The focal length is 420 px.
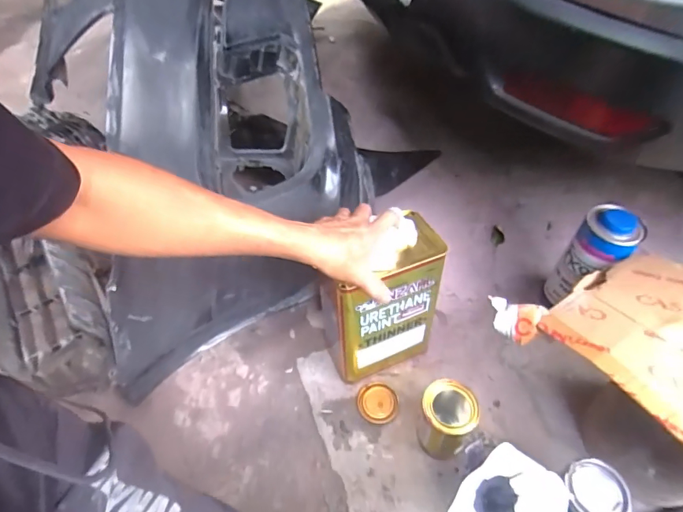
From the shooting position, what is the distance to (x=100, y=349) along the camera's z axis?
76.9cm

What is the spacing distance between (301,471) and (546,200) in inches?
29.26

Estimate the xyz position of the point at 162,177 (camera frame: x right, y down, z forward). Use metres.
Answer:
(-0.161, -0.071, 0.382)

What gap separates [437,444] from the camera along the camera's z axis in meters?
0.630

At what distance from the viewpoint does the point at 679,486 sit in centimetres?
51.3

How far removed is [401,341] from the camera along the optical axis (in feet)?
2.244

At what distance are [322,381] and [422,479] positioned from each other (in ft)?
0.705

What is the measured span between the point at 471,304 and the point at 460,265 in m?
0.095

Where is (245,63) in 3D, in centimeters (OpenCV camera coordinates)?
(-17.1, -34.1, 75.2)

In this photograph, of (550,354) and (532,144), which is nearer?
(550,354)

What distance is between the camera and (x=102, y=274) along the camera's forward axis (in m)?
0.899

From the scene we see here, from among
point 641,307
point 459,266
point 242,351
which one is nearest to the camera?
point 641,307

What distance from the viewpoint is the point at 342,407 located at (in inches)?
27.08

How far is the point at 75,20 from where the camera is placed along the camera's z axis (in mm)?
712

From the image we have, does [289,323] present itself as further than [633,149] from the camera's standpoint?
Yes

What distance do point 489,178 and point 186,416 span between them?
826 mm

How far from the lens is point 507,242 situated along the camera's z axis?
887 millimetres

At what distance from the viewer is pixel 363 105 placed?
4.133ft

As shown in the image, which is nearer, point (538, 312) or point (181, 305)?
point (538, 312)

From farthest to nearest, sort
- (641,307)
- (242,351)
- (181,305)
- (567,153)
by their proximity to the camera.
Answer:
(567,153)
(242,351)
(181,305)
(641,307)

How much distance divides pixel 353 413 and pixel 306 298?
0.698 feet

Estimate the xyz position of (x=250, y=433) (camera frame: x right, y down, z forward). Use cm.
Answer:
(-14.7, 28.7, 68.6)

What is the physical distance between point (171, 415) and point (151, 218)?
0.484 metres
